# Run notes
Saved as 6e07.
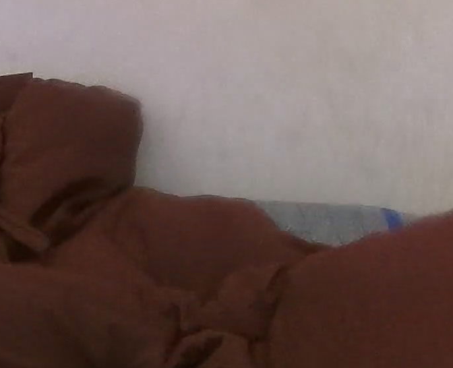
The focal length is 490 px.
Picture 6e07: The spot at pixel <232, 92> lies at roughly 29.7cm from the camera.
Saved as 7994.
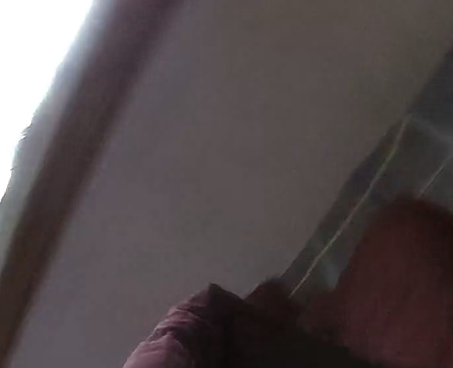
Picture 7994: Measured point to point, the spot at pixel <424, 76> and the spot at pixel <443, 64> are 3.5cm apart.
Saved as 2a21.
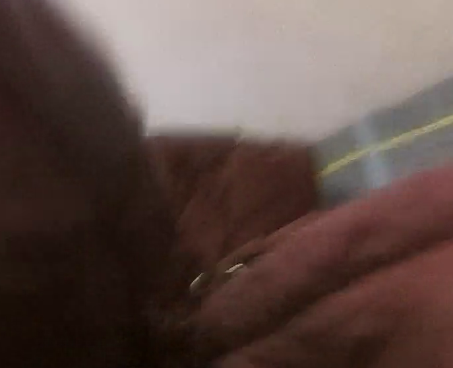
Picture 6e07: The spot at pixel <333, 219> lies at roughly 31.9cm from the camera.
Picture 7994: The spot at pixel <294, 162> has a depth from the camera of 68.3cm.
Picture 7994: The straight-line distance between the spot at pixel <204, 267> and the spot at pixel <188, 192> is 12.7cm.
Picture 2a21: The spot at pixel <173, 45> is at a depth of 47.2cm.
